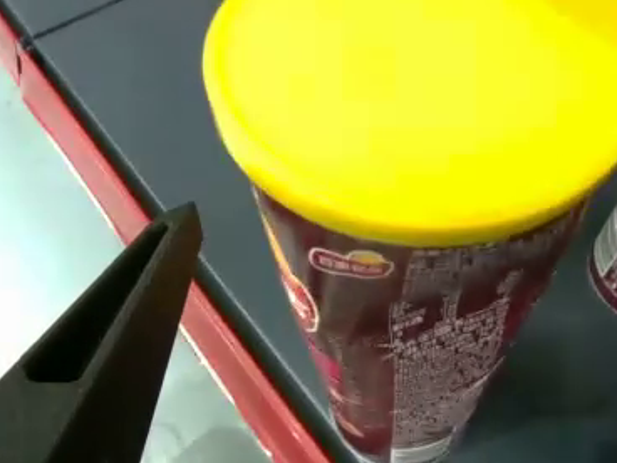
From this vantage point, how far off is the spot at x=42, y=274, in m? Somewhere near 1.368 m.
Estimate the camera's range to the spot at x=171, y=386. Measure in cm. That's 123.2 cm.
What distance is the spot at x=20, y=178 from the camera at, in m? Roughly 1.521 m.
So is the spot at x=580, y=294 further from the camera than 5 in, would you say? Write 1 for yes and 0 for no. 1
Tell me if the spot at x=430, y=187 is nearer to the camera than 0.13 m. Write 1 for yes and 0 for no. 1
